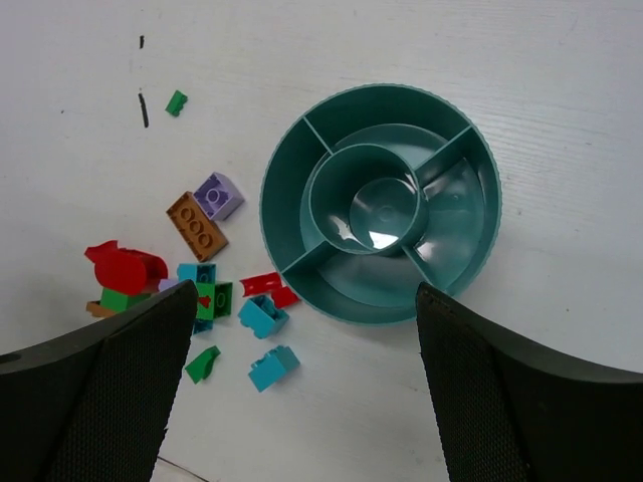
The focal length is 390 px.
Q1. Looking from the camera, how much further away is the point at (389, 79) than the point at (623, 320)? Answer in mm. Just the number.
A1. 54

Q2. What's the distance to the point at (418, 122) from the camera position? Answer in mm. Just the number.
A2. 284

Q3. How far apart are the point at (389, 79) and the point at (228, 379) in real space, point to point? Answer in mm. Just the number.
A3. 309

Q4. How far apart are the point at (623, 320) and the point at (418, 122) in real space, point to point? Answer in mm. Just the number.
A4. 206

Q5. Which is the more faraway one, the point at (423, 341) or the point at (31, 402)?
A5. point at (423, 341)

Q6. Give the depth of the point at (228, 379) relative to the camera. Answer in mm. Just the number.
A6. 375

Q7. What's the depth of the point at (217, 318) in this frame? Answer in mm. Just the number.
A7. 379

